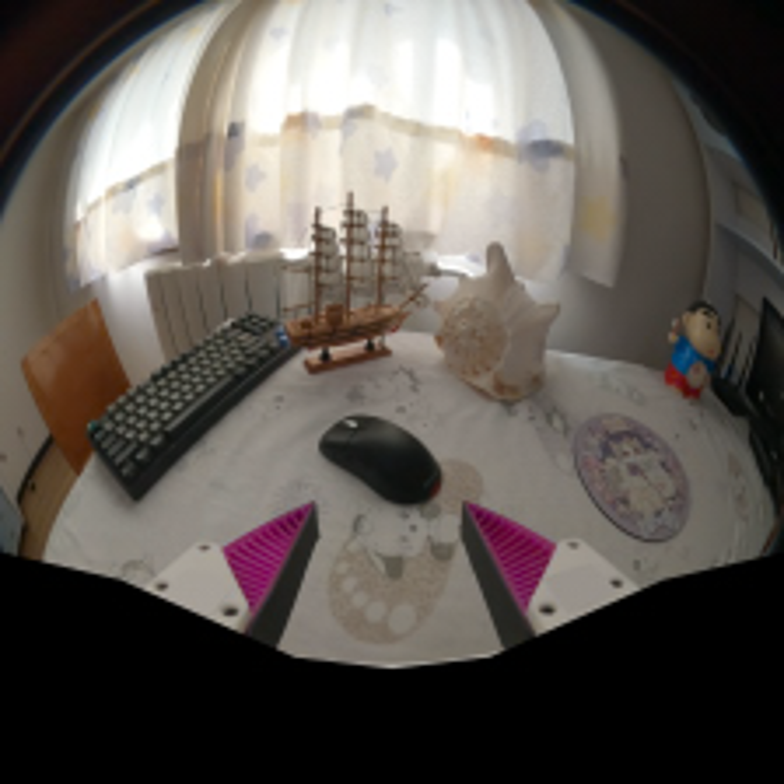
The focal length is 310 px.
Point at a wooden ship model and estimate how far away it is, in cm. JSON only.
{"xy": [362, 264], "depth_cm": 36.9}
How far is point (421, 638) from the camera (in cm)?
15.9
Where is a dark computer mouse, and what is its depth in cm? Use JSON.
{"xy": [379, 453], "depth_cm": 26.7}
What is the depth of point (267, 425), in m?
0.324
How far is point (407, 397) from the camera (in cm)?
39.0
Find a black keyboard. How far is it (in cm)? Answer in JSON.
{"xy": [141, 435], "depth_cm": 23.8}
